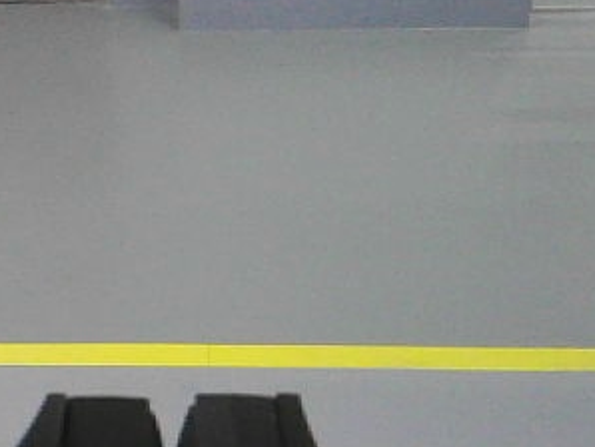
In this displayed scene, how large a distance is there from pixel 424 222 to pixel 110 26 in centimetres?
126.9

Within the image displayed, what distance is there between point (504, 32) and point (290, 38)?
55.9cm

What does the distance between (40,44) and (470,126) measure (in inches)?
46.33

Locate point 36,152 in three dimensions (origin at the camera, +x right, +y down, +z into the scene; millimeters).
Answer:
(-564, -154, 2094)

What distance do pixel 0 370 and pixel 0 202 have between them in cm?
52.3

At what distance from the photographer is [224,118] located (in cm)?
224.5

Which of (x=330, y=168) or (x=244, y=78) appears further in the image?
(x=244, y=78)

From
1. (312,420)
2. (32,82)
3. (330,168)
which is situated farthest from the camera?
(32,82)

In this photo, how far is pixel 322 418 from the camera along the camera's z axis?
139.3 cm

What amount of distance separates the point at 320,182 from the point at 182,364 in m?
0.623

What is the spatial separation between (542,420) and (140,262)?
2.346ft

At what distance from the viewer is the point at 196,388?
141.4cm

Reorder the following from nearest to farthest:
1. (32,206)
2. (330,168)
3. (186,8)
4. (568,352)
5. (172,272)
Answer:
(568,352) → (172,272) → (32,206) → (330,168) → (186,8)

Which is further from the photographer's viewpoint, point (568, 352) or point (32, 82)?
point (32, 82)

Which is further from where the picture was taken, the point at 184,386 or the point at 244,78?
the point at 244,78

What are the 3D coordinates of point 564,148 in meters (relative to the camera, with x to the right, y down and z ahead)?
(0.546, -0.156, 2.143)

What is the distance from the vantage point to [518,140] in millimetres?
2177

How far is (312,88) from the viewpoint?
2.394 meters

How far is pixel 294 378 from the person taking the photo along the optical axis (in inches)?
57.53

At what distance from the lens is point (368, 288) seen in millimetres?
1694

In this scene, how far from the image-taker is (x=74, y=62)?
2.522m

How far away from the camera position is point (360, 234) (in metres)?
1.840

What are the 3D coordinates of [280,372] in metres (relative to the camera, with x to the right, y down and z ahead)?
(-0.027, 0.224, 1.496)
